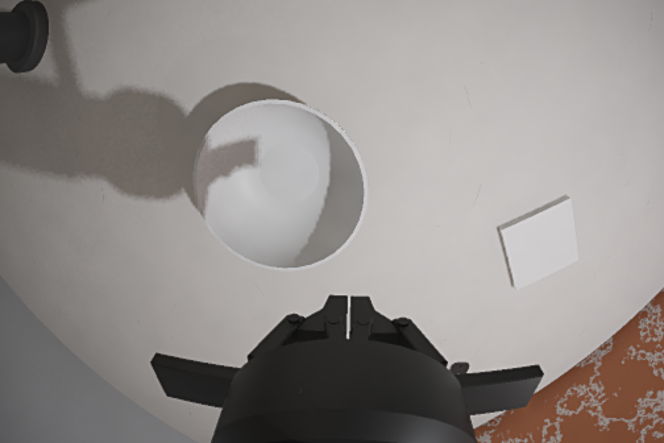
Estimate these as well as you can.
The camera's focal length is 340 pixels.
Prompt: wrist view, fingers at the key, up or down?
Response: Down.

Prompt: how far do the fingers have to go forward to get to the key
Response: 17.3cm.

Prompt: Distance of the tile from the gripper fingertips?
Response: 26.4cm.

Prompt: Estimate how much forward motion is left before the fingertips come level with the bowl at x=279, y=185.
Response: 17.1cm.

